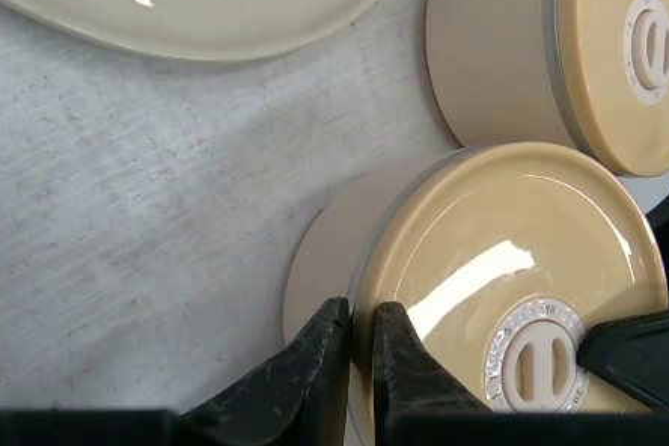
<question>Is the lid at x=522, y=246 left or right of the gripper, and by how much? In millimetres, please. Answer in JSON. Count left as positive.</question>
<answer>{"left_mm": -46}</answer>
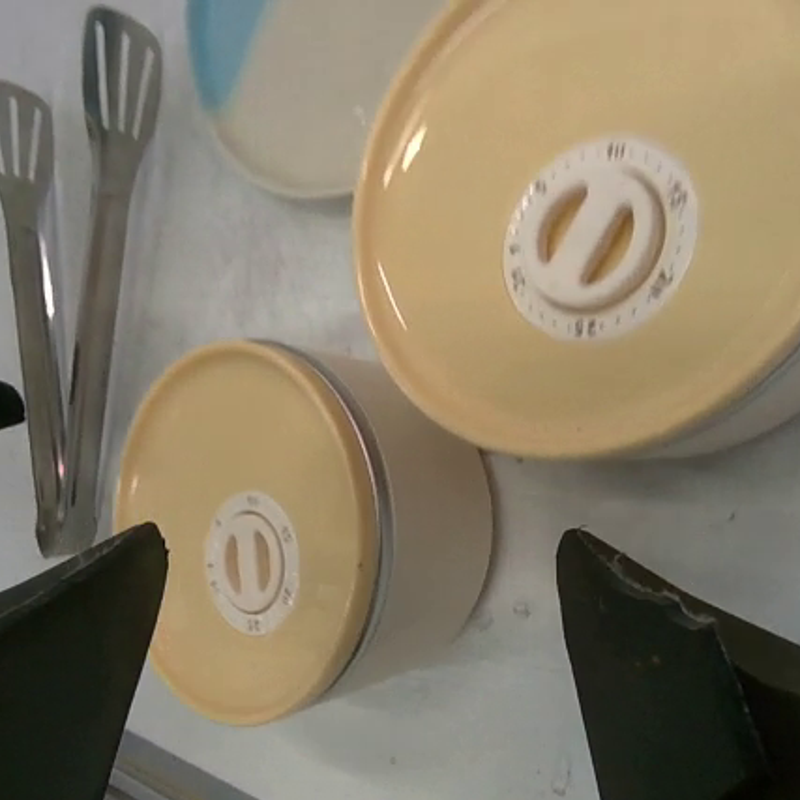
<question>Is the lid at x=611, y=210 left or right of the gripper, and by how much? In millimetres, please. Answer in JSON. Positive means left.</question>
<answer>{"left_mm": -50}</answer>
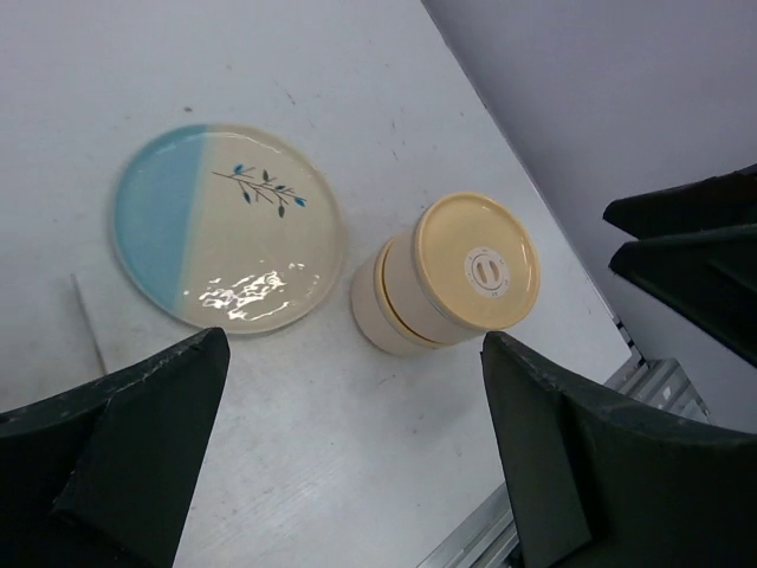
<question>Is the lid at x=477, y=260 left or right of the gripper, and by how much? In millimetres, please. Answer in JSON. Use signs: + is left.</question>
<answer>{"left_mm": -89}</answer>
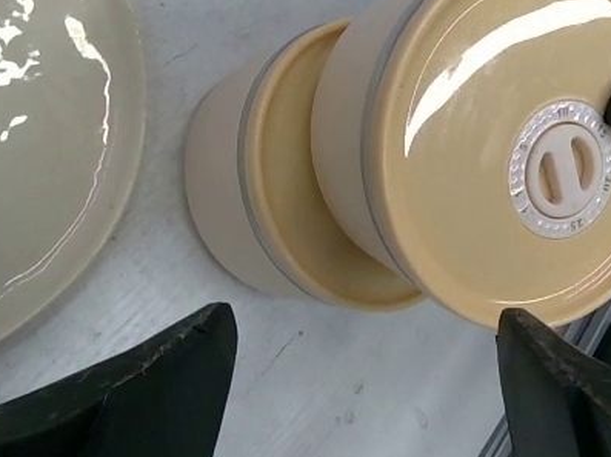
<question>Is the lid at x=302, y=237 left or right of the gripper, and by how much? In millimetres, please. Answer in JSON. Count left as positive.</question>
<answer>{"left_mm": 25}</answer>
